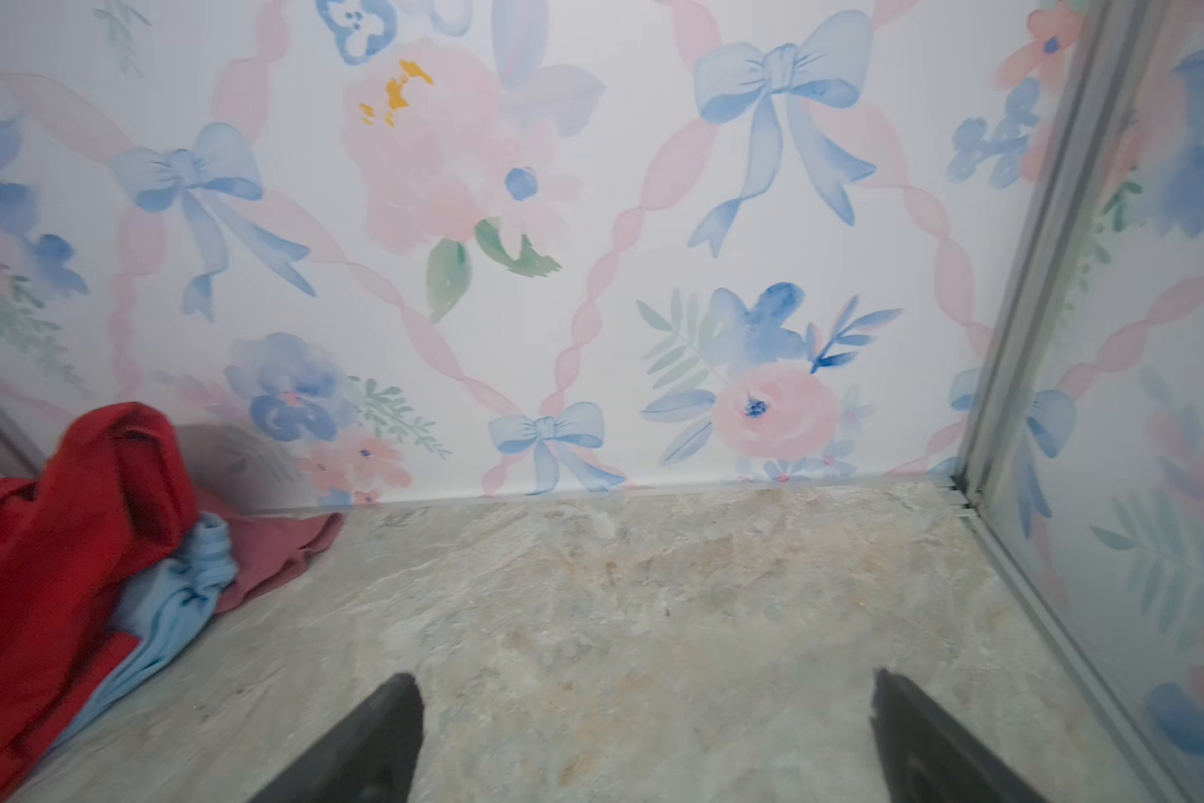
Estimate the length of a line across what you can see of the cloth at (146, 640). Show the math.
Actual size ≈ 7.5 cm
Edge pixels: (115, 608), (168, 663)
Apparent size = √((168 − 115)² + (663 − 608)²) = 76 px
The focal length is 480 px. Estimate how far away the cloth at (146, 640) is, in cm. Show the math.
Depth = focal length × actual size ÷ apparent size = 480 × 7.5 ÷ 76 = 47.4 cm
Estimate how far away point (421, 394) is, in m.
0.565
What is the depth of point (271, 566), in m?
0.526
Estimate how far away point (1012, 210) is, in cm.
43.5
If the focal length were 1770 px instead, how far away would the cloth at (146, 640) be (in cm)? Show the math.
Depth = focal length × actual size ÷ apparent size = 1770 × 7.5 ÷ 76 = 174.7 cm
